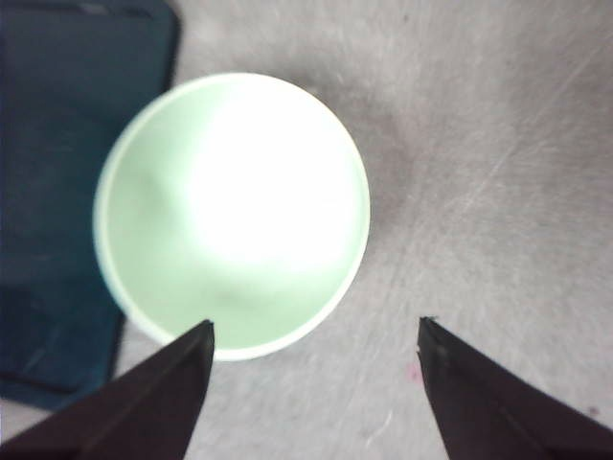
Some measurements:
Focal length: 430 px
Query: I want to know how far the spot at pixel (563, 189) is from the camera. Use centimeters. A rough figure will do. Reply in plain English.
Result: The distance between the camera and the spot at pixel (563, 189) comes out to 23 cm.
Query: I want to know how far the spot at pixel (378, 62) is from the camera. Use centimeters. A rough figure will do. Reply in plain English.
Result: The distance between the camera and the spot at pixel (378, 62) comes out to 26 cm.
Query: I want to know how far the spot at pixel (557, 419) is from the camera. Use centimeters. A rough figure will do. Reply in plain English.
Result: The distance between the camera and the spot at pixel (557, 419) comes out to 7 cm.
Query: I want to know how far the spot at pixel (479, 394) is from the camera. Use centimeters. A rough figure will do. Reply in plain English.
Result: The distance between the camera and the spot at pixel (479, 394) comes out to 9 cm.
Query: I want to know how far the spot at pixel (385, 407) is from the camera. Use centimeters. A rough figure will do. Reply in plain English.
Result: The distance between the camera and the spot at pixel (385, 407) comes out to 24 cm.
Query: I want to know how far the spot at pixel (349, 106) is from the camera. Use centimeters. A rough figure will do. Reply in plain English.
Result: The distance between the camera and the spot at pixel (349, 106) comes out to 26 cm.
